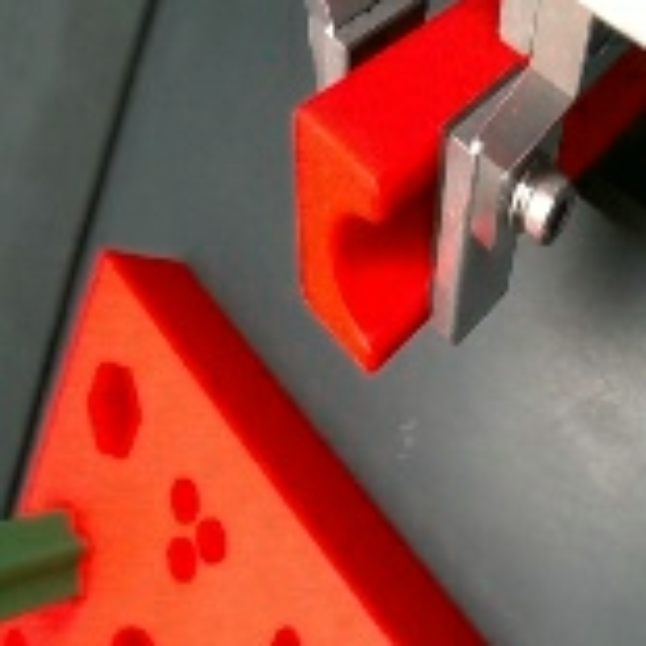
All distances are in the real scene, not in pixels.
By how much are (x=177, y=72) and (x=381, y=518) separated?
21.6cm

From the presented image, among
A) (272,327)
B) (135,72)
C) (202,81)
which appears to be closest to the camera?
(272,327)

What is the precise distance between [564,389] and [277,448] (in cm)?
12.0

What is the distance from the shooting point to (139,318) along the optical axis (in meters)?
0.31

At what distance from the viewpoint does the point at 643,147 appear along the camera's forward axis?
0.721 feet

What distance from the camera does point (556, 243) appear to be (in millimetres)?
244

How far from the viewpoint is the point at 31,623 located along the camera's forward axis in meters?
0.36

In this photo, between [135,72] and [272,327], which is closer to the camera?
[272,327]

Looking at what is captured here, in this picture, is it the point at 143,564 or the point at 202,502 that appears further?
the point at 143,564

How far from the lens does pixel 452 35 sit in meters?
0.13

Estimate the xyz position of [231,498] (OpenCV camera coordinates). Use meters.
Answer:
(-0.038, 0.055, 0.272)

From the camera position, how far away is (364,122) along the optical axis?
11.9cm

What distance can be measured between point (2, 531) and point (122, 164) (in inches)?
6.69

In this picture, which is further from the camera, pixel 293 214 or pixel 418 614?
pixel 293 214

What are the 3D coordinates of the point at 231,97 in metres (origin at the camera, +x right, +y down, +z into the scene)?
(-0.046, -0.086, 0.347)

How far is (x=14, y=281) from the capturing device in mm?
415

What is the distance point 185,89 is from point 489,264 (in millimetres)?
275

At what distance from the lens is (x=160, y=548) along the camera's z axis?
0.978 ft

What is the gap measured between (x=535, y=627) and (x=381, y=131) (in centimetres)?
18.5

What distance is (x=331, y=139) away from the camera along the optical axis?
11.8 cm

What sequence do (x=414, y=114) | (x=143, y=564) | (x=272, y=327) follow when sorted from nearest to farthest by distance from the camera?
(x=414, y=114), (x=143, y=564), (x=272, y=327)

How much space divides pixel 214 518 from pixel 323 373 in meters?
0.07

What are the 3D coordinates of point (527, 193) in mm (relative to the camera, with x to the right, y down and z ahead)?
(35, -17, 110)
